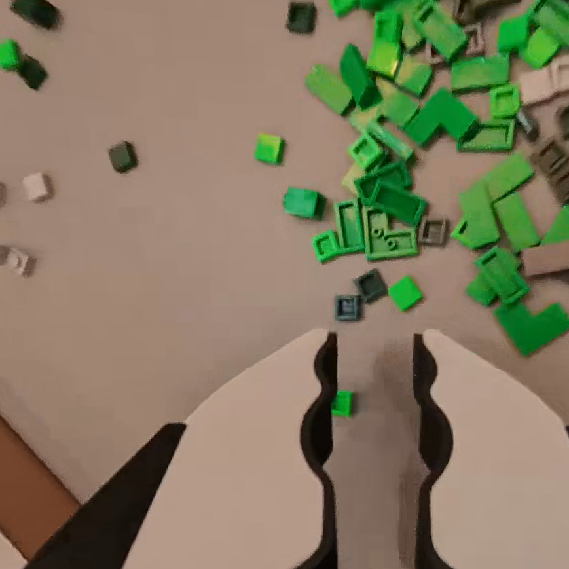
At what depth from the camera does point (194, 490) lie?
0.263 ft

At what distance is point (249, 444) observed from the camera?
0.089 m

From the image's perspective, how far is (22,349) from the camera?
221 mm

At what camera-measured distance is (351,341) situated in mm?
166

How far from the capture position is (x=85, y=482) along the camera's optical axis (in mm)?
206

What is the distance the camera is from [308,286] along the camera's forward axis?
0.174m

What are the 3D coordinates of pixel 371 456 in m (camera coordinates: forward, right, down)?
(0.160, 0.029, 0.057)

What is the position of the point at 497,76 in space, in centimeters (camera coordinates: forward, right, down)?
(15.0, 6.1, -5.5)

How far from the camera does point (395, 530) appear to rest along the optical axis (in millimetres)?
155

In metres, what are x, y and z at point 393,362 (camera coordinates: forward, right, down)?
(0.160, 0.035, 0.026)

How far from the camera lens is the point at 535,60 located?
146 millimetres

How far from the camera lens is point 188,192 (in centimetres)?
19.4
